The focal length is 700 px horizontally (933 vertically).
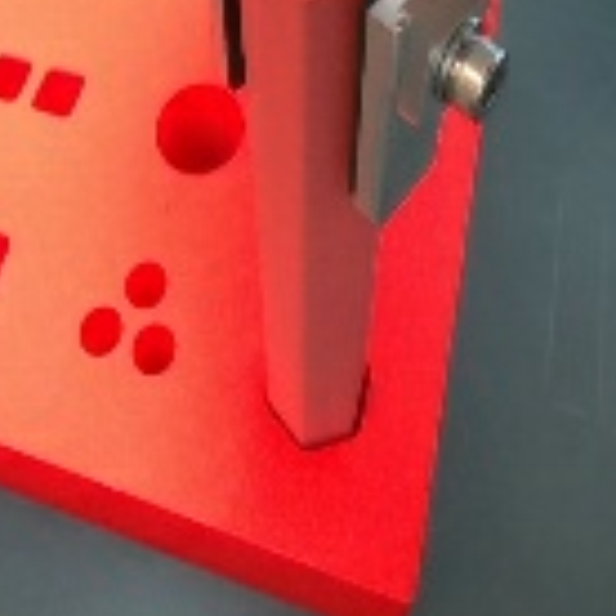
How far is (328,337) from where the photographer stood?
187 millimetres

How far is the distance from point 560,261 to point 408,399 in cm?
11.7

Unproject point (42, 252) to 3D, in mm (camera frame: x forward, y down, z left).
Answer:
(252, -16, 98)

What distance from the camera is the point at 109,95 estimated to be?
0.280 m

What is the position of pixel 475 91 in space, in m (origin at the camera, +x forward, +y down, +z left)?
(0.114, -0.027, -0.028)

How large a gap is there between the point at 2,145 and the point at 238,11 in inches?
6.44

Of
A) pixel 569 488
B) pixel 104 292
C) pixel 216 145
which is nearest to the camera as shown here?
pixel 104 292

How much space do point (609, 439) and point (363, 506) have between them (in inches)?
4.68

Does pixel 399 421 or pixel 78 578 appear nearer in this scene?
pixel 399 421

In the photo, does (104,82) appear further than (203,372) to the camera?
Yes

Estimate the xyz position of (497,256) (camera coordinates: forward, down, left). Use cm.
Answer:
(31.2, -1.7, -8.4)

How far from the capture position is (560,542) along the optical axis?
0.266 m

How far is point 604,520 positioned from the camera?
26.9cm

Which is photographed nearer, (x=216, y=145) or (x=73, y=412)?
(x=73, y=412)

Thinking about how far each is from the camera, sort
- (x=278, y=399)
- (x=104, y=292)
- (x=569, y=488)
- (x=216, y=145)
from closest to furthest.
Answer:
(x=278, y=399) → (x=104, y=292) → (x=569, y=488) → (x=216, y=145)

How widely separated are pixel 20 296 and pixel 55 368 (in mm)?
27

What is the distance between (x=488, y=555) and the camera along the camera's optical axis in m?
0.264

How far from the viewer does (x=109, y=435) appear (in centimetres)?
22.7

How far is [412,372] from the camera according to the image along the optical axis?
0.237 metres

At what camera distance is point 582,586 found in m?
0.260

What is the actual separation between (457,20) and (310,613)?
7.28 inches

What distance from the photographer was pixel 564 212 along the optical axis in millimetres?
321

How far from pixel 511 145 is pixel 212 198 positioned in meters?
0.155
